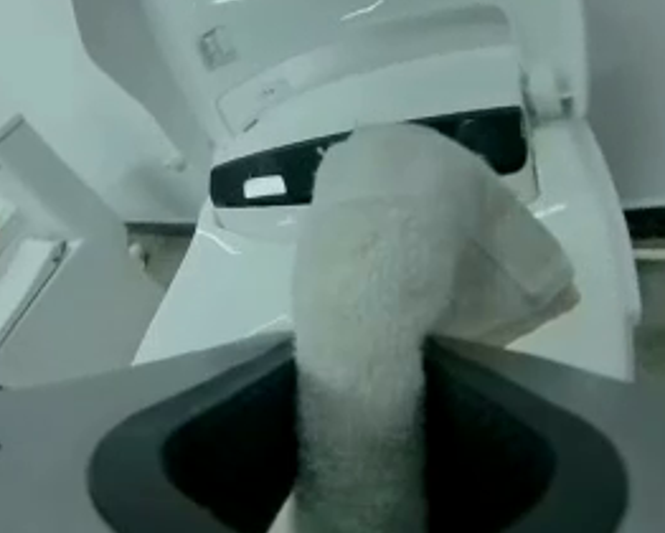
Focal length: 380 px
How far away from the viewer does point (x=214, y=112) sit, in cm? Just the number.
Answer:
38.5
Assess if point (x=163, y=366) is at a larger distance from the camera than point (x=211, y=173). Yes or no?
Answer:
No
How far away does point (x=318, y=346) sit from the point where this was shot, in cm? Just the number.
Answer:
9.7
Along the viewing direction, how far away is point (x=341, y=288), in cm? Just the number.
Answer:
9.7
